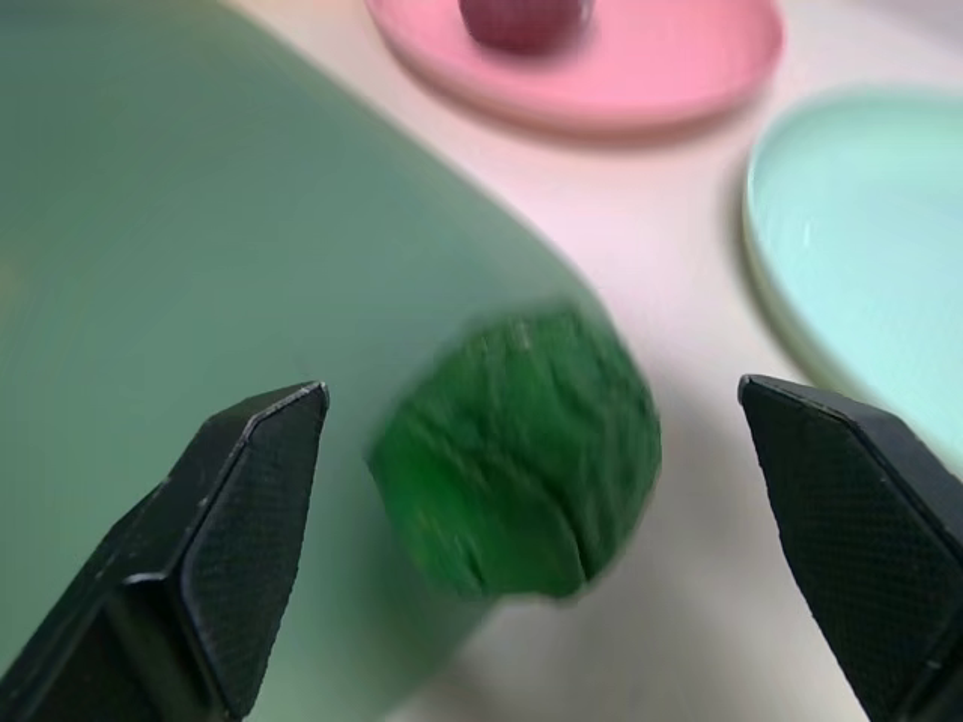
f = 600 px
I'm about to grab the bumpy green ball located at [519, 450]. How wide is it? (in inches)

2.1 inches

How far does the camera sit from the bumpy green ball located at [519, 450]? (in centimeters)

9.5 centimeters

